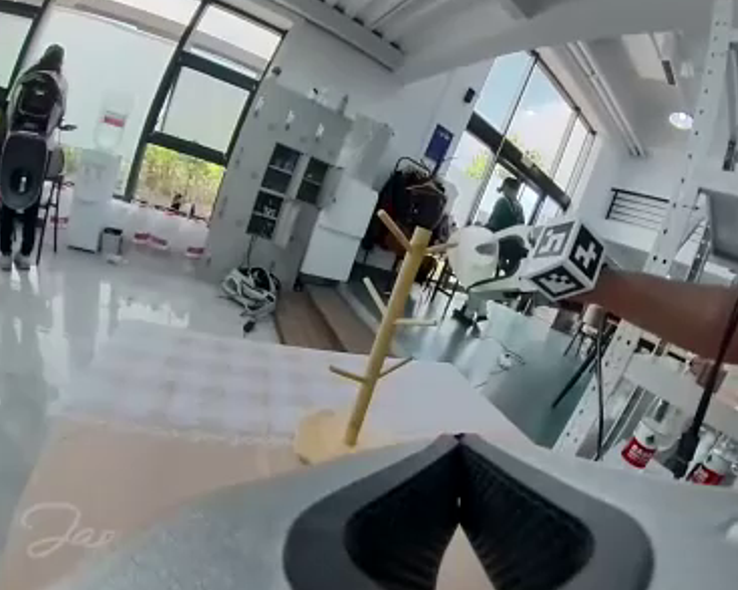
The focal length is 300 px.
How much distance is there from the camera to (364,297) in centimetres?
306.8

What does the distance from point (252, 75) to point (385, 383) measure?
3.504 m

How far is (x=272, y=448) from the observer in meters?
0.418

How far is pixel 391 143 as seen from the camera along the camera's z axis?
327.4 centimetres

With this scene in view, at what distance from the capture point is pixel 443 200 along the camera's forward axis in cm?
319.8

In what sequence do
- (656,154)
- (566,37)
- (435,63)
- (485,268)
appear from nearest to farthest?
(485,268) → (566,37) → (435,63) → (656,154)

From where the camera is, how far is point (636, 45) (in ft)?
8.501

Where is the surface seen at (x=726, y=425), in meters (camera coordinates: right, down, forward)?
(0.571, 0.237, 0.257)

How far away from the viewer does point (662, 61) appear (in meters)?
2.441

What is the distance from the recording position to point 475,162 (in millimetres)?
4031

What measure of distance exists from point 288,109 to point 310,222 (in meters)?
1.043

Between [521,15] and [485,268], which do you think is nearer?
[485,268]

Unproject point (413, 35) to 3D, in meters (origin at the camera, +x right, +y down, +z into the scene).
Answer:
(0.271, -2.584, 2.484)

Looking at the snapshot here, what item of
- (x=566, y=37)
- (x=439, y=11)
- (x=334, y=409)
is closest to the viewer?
(x=334, y=409)

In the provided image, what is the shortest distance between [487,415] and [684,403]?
0.423m

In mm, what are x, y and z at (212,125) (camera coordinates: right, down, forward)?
(-1683, -1666, 2901)

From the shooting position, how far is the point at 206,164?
3017mm

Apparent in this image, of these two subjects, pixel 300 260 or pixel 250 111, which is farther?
pixel 300 260

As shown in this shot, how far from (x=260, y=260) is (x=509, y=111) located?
13.229 ft

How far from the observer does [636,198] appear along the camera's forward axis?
14.194 feet

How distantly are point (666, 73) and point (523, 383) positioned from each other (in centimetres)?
537.8

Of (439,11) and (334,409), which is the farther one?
(439,11)

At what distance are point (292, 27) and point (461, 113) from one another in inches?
86.69
